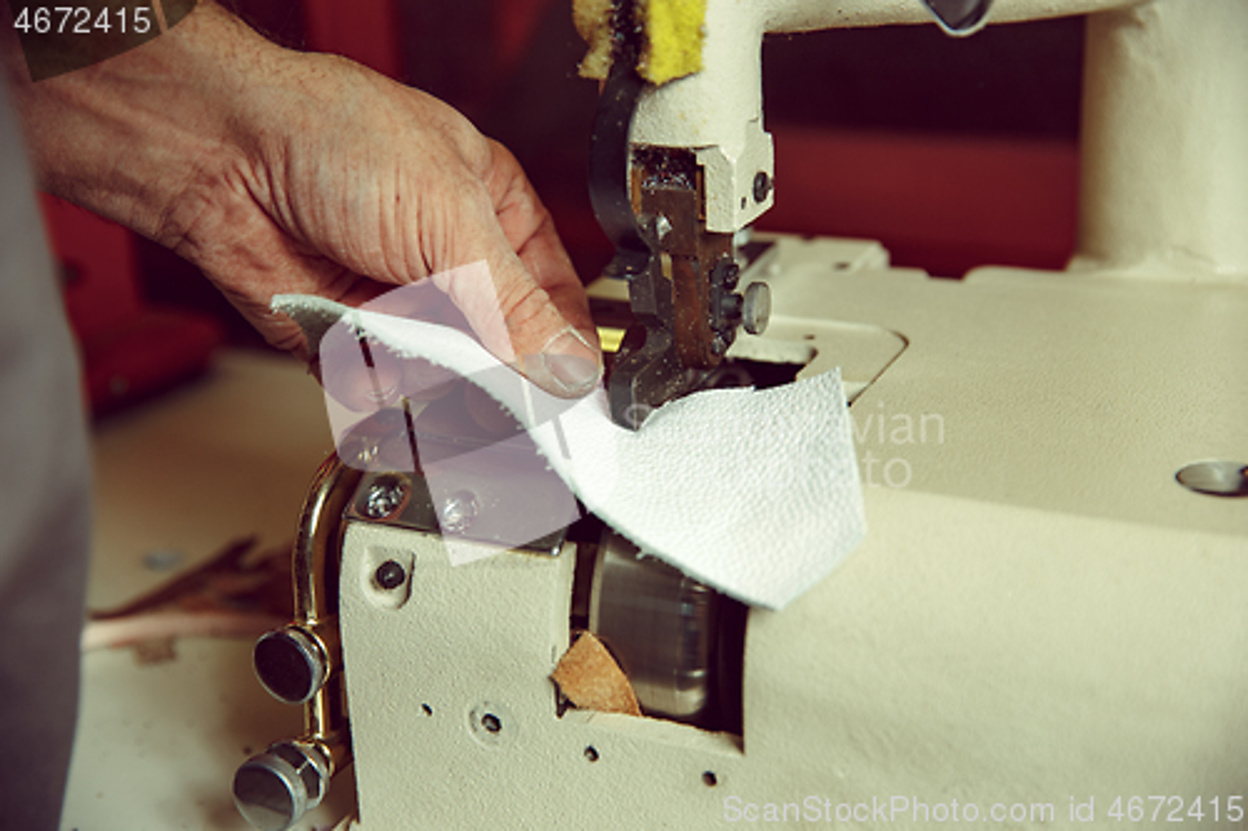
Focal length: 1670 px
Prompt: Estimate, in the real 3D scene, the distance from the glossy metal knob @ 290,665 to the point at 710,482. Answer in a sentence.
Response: As the crow flies, the glossy metal knob @ 290,665 to the point at 710,482 is 13.1 cm.

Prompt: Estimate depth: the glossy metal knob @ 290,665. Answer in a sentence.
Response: The glossy metal knob @ 290,665 has a depth from the camera of 47.0 cm.

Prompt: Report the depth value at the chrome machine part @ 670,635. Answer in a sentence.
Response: The camera sees the chrome machine part @ 670,635 at a depth of 44.4 cm.

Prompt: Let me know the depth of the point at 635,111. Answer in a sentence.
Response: From where the picture was taken, the point at 635,111 is about 43.9 cm away.

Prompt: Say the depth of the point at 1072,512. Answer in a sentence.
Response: From the viewpoint of this photo, the point at 1072,512 is 40.3 cm away.

